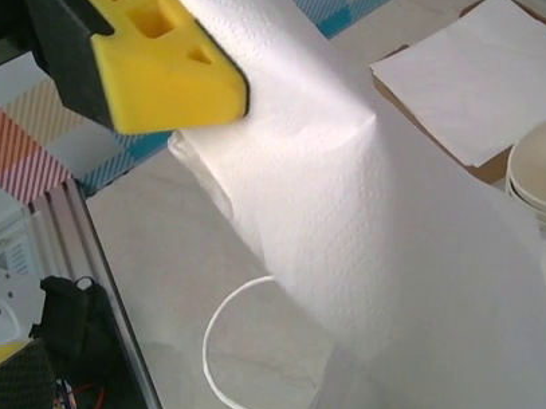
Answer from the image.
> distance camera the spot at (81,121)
About 30.5 in
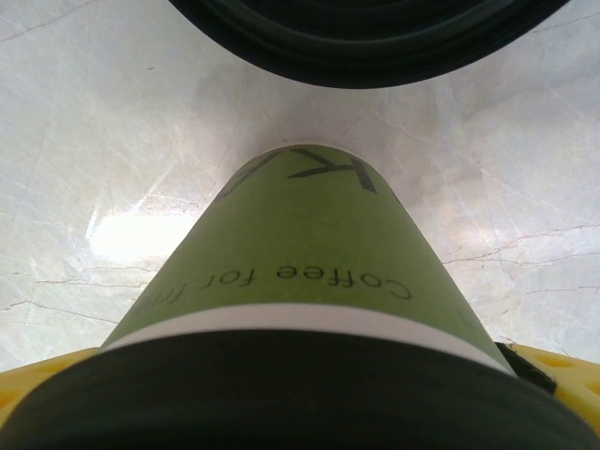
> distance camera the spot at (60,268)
About 6.5 in
